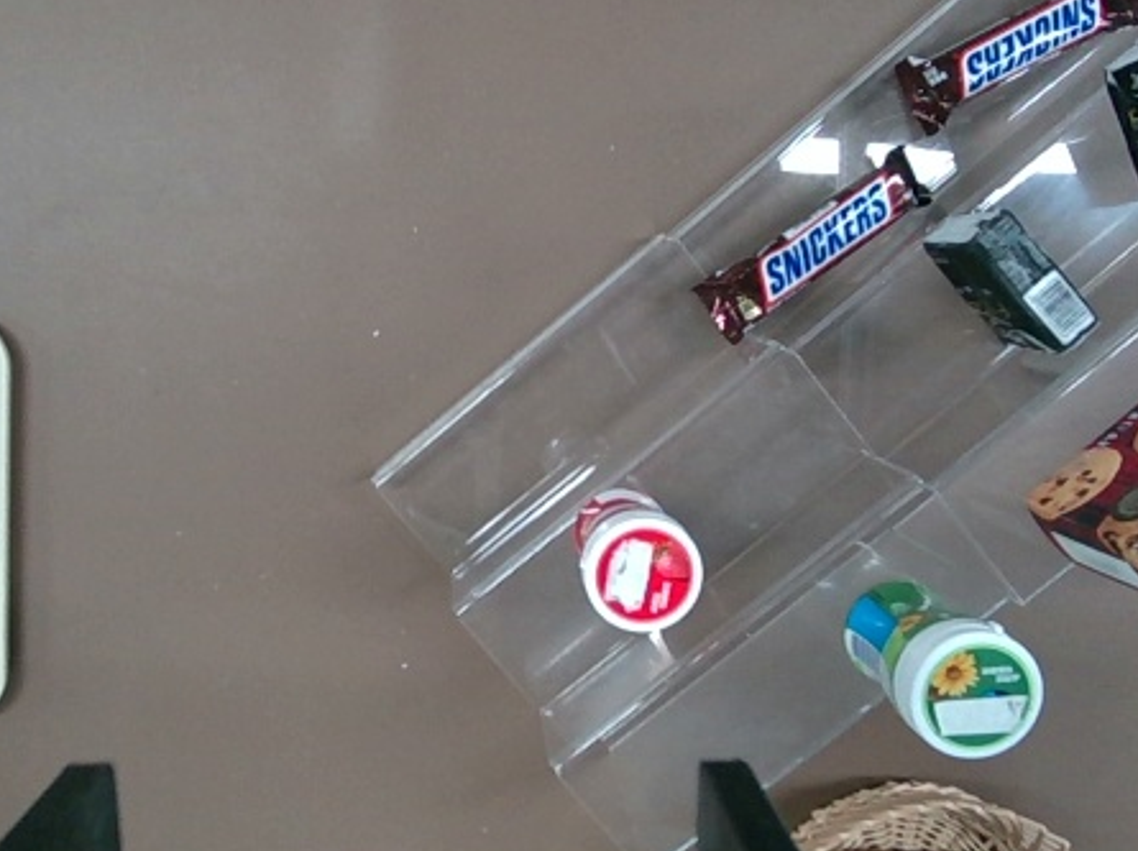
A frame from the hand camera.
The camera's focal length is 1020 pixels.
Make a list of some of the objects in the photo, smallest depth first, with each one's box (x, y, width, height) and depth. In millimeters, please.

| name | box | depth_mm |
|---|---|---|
| green white jar | [844, 580, 199, 179] | 374 |
| red white jar | [575, 488, 128, 146] | 412 |
| chocolate bar | [923, 210, 174, 143] | 483 |
| chocolate bar | [693, 148, 238, 194] | 528 |

